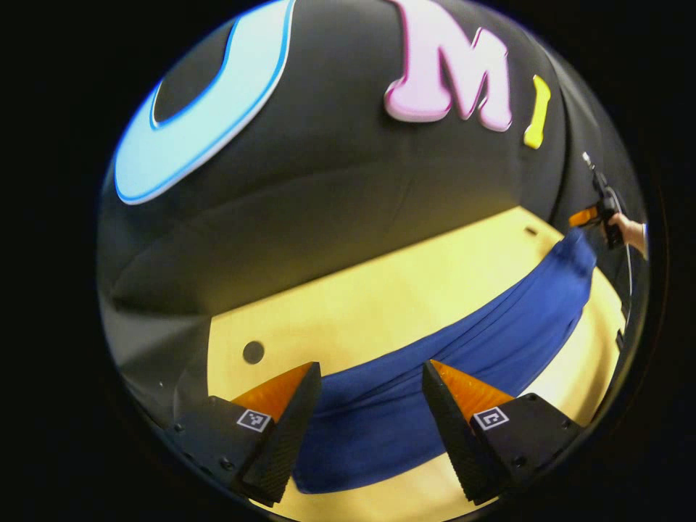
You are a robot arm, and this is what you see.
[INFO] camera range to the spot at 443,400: 8.5 cm
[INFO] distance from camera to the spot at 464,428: 5.8 cm
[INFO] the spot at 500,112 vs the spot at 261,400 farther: the spot at 500,112
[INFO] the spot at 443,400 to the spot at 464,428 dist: 2.7 cm
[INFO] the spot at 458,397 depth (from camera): 8.3 cm
